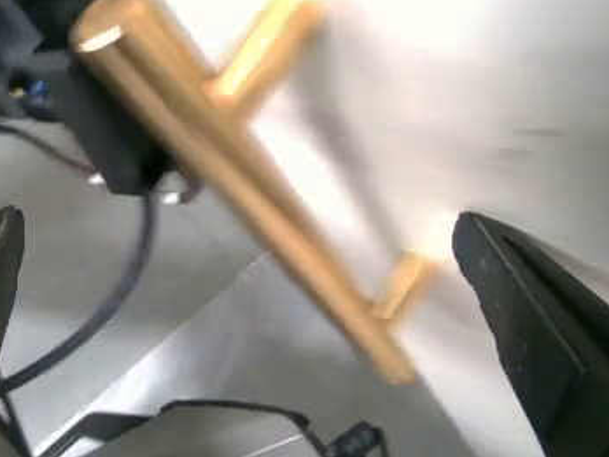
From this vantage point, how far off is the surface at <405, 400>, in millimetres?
It's about 732 mm away.
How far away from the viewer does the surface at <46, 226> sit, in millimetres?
About 676 mm from the camera.
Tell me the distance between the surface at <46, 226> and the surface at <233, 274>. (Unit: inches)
12.8 in
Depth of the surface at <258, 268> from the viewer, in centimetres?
Roughly 91.2 cm from the viewpoint.
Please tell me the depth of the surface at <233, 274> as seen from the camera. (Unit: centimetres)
91.4 cm from the camera.
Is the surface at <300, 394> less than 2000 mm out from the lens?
yes
